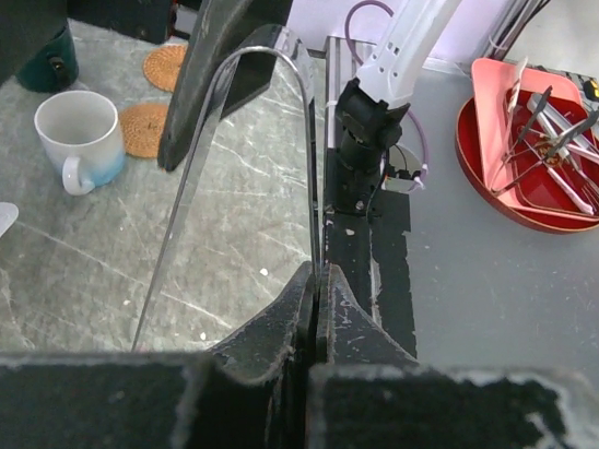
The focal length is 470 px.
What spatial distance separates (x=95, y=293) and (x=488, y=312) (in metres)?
0.486

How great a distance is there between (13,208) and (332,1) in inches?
22.87

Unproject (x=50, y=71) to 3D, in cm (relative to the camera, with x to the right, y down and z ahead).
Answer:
(-33.1, -20.6, 65.8)

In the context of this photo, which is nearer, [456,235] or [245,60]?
[245,60]

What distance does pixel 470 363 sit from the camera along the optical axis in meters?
0.570

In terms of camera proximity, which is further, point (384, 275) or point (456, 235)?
point (456, 235)

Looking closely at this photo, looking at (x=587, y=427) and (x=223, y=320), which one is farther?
(x=223, y=320)

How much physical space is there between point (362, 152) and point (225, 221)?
7.99 inches

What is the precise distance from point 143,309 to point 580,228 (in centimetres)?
62.9

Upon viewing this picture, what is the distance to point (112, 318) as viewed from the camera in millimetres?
542

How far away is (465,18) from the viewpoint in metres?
0.808

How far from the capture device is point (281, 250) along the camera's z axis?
2.024 ft

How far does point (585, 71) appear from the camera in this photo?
1126mm

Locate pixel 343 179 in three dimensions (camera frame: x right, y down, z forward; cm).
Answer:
(6.5, -6.4, 67.6)

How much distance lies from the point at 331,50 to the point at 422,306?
496 millimetres

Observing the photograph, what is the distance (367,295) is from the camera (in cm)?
59.9

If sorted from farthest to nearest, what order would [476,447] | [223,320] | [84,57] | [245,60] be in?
[84,57]
[223,320]
[245,60]
[476,447]

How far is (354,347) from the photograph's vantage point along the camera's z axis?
82 mm

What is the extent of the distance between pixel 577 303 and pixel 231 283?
1.598 feet

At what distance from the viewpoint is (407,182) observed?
702 millimetres

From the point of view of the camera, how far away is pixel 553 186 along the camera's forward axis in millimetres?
732

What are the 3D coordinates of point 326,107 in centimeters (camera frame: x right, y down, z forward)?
(4.6, -19.1, 76.8)

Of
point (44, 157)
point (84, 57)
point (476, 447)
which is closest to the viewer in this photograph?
point (476, 447)
